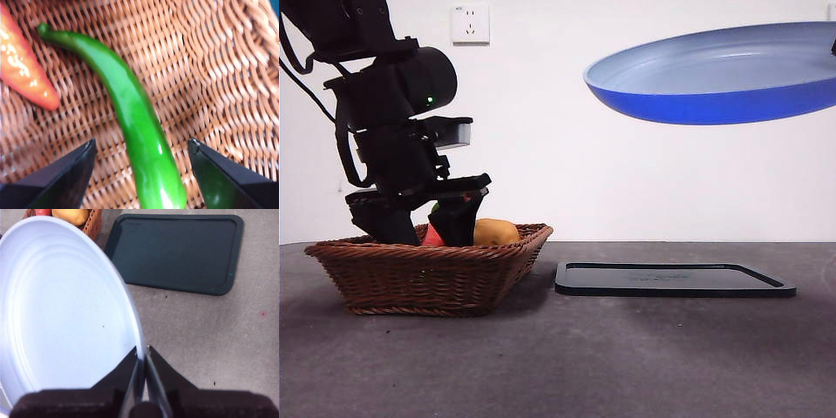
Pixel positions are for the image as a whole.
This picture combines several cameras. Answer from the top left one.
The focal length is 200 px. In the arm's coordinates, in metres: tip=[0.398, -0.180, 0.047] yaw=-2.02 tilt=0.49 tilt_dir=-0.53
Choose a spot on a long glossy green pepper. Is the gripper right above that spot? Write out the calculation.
Long glossy green pepper: pixel (131, 104)
Going straight down, the gripper lands at: (142, 144)
Offset right in the image ~ -0.007 m
Offset up in the image ~ 0.024 m
Image right, in the arm's axes = (cos(yaw), sin(yaw)) = (cos(-2.02), sin(-2.02)) = (-0.434, -0.901)
Image up, in the arm's axes = (-sin(yaw), cos(yaw)) = (0.901, -0.434)
Move = offset right * image right + offset up * image up = -0.007 * (-0.434, -0.901) + 0.024 * (0.901, -0.434) = (0.025, -0.004) m
Target = tip + move = (0.398, -0.180) + (0.025, -0.004) = (0.423, -0.184) m
Distance to move = sqrt(0.025**2 + (-0.004)**2) = 0.025 m
Lined up (within 0.02 m)? 0.025 >= 0.02, so no
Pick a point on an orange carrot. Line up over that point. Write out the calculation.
Orange carrot: pixel (22, 74)
Going straight down, the gripper lands at: (142, 144)
Offset right in the image ~ -0.078 m
Offset up in the image ~ 0.046 m
Image right, in the arm's axes = (cos(yaw), sin(yaw)) = (cos(-2.02), sin(-2.02)) = (-0.434, -0.901)
Image up, in the arm's axes = (-sin(yaw), cos(yaw)) = (0.901, -0.434)
Move = offset right * image right + offset up * image up = -0.078 * (-0.434, -0.901) + 0.046 * (0.901, -0.434) = (0.075, 0.050) m
Target = tip + move = (0.398, -0.180) + (0.075, 0.050) = (0.473, -0.130) m
Distance to move = sqrt(0.075**2 + 0.050**2) = 0.090 m
Lined up to begin with (within 0.02 m)? 0.090 >= 0.02, so no
